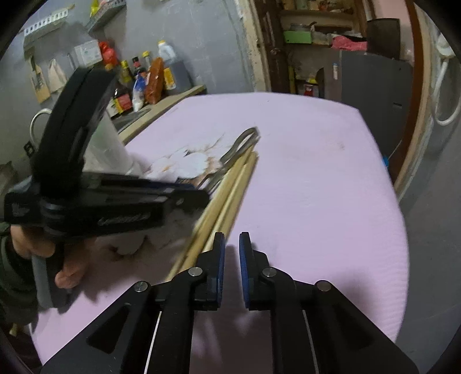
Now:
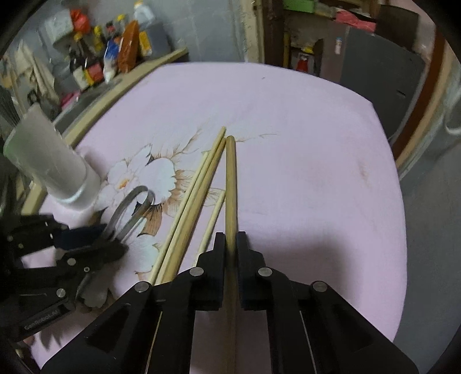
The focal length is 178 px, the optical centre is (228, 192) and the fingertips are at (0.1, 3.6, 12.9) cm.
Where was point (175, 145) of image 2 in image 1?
[206, 144]
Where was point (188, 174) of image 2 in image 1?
[217, 159]
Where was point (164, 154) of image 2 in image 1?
[198, 149]
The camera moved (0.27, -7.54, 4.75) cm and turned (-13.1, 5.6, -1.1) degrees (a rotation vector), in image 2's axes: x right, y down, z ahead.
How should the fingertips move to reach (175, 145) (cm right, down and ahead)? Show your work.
Same point in image 1: (206, 144)
Lens distortion: small
Without the rotation = (206, 144) rotated by (13.1, -5.6, 1.1) degrees = (186, 95)
Shift in y = 95 - 145 = -50 px
Pixels from centre = 95 - 192 = -97 px
Depth = (focal length * move down - pixels from centre * move ahead) / shift = (178 * (-7.54) - (-97) * 4.75) / (-50) = (-1342.12 - (-460.75)) / (-50) = -881.37 / (-50) = 17.6 cm
Right of the camera ≈ -5.6 cm
Down from the camera ≈ -4.9 cm
Offset = (right, down, depth) - fingertips = (-5.6, -4.9, 17.6) - (0.1, 3.6, 12.9) = (-5.7, -8.5, 4.7) cm
Between the fingers? no
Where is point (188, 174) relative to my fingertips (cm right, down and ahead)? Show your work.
Same point in image 1: (217, 159)
Lens distortion: small
Without the rotation = (217, 159) rotated by (13.1, -5.6, 1.1) degrees = (199, 113)
Shift in y = 113 - 174 = -61 px
Pixels from centre = 113 - 192 = -79 px
Depth = (focal length * move down - pixels from centre * move ahead) / shift = (178 * (-7.54) - (-79) * 4.75) / (-61) = (-1342.12 - (-375.25)) / (-61) = -966.87 / (-61) = 15.9 cm
Right of the camera ≈ -3.7 cm
Down from the camera ≈ -1.6 cm
Offset = (right, down, depth) - fingertips = (-3.7, -1.6, 15.9) - (0.1, 3.6, 12.9) = (-3.8, -5.2, 3.0) cm
Between the fingers? no
